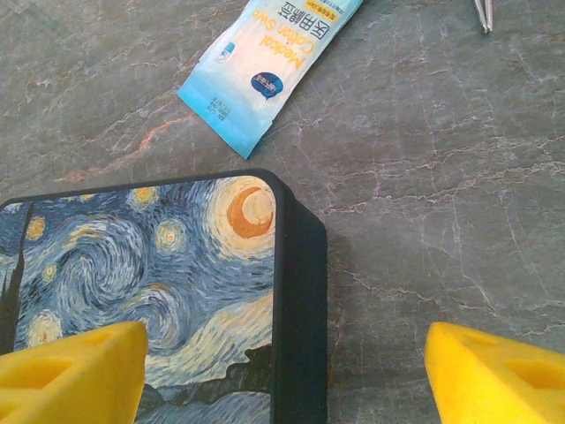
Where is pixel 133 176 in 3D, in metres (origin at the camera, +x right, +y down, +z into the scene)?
(-0.117, -0.025, 0.263)

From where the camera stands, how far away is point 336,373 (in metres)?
0.176

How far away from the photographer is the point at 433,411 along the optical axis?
157 mm

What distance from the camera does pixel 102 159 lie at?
28.0 centimetres

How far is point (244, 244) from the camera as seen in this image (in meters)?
0.129

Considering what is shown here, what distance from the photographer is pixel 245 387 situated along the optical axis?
115 millimetres

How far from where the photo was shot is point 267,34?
0.774 ft

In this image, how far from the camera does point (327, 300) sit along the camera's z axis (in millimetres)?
187

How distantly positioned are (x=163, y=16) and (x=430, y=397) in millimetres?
341

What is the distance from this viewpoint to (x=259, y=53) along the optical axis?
23.5 cm

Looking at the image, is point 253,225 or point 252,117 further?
point 252,117

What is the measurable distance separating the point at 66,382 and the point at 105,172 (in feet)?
0.806

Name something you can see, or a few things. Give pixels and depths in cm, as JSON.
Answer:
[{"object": "light-blue packet", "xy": [269, 62], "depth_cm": 22.9}]

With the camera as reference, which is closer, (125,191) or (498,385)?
(498,385)

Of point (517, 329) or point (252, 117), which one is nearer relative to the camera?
point (517, 329)

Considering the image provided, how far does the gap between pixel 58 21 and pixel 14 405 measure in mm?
428

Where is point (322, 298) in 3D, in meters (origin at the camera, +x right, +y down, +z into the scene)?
(0.019, 0.045, 0.176)

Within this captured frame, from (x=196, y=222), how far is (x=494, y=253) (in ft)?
0.457
